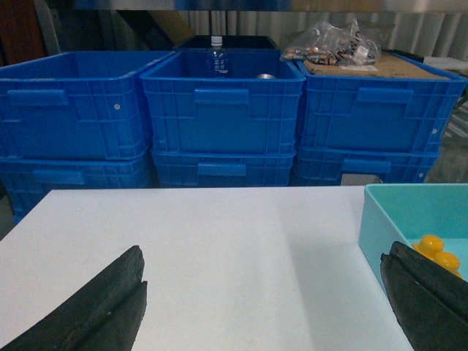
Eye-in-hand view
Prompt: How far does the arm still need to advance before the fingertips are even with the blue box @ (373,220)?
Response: 24.3 centimetres

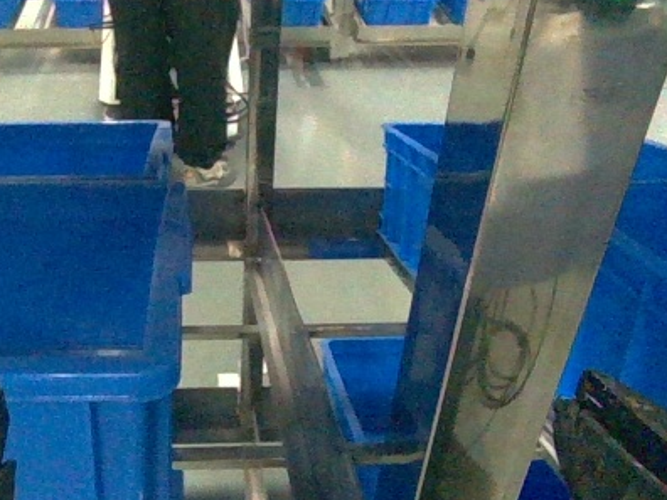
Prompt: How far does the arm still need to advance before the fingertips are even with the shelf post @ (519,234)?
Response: 8.5 centimetres

